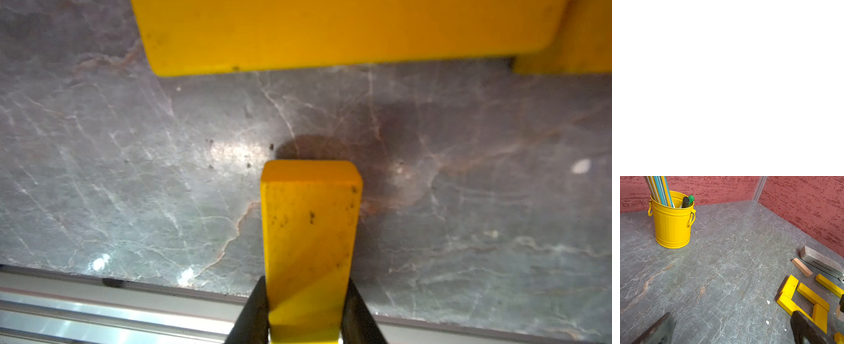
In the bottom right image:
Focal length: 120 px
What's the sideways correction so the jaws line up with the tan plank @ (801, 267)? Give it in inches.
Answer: Right: 10.3 in
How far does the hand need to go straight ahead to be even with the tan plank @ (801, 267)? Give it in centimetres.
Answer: Approximately 31.4 cm
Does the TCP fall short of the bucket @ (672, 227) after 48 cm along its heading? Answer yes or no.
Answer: No
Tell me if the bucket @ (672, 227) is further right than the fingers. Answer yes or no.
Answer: No
